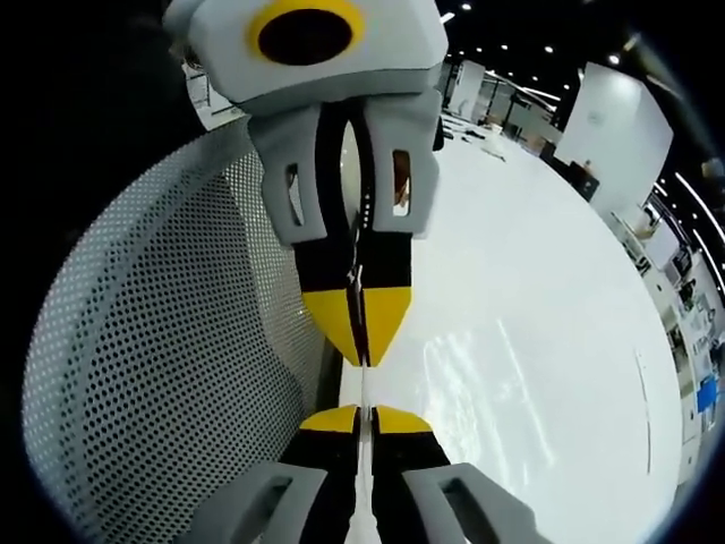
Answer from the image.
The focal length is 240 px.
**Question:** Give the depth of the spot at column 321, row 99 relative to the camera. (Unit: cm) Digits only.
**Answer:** 7.2

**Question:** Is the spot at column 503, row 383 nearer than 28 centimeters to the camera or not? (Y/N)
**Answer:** Y

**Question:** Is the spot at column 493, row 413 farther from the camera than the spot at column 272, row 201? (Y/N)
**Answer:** Y

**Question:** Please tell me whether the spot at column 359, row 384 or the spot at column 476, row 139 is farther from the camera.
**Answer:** spot at column 476, row 139

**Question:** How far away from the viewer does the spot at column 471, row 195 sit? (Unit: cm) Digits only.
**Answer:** 41.1

